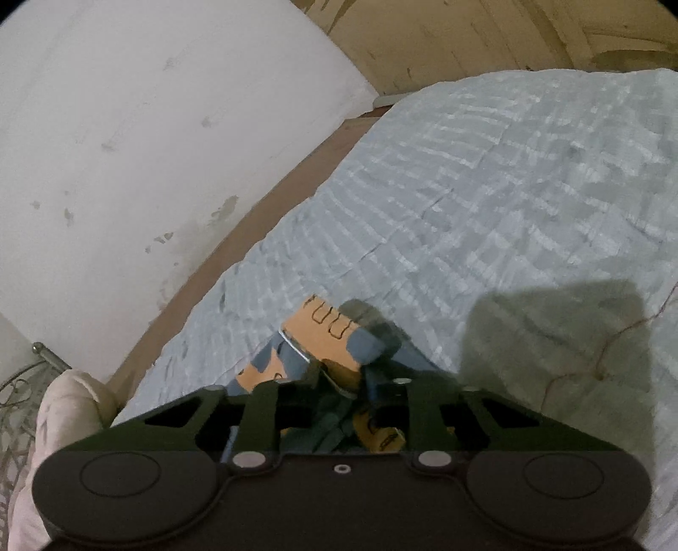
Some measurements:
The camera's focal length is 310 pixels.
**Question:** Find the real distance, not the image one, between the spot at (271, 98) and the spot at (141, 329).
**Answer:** 122.7 cm

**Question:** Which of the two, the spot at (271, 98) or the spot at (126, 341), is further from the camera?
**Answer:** the spot at (126, 341)

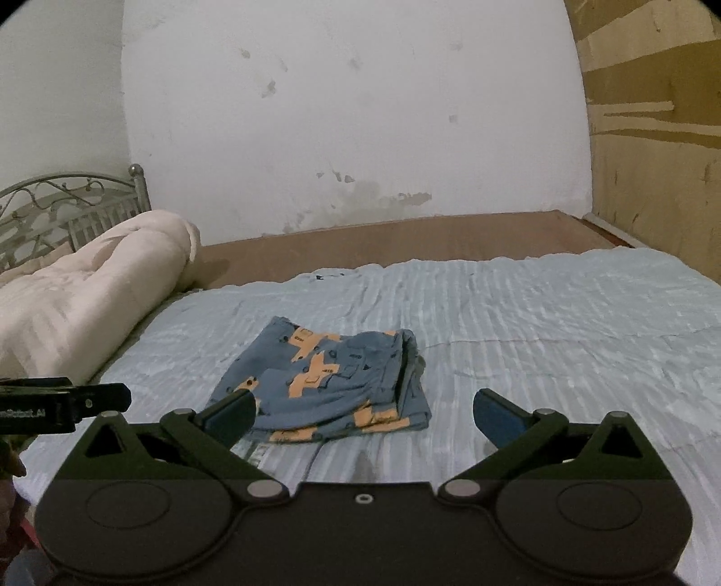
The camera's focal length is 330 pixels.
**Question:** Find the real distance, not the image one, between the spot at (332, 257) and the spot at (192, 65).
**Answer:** 126.4 cm

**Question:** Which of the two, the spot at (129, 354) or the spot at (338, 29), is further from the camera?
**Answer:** the spot at (338, 29)

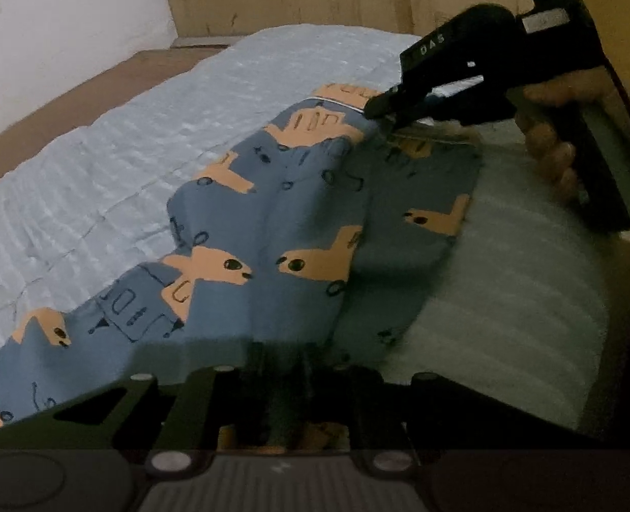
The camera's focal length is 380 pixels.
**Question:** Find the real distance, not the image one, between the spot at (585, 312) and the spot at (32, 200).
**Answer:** 48.0 cm

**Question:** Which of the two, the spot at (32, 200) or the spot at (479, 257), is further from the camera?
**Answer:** the spot at (32, 200)

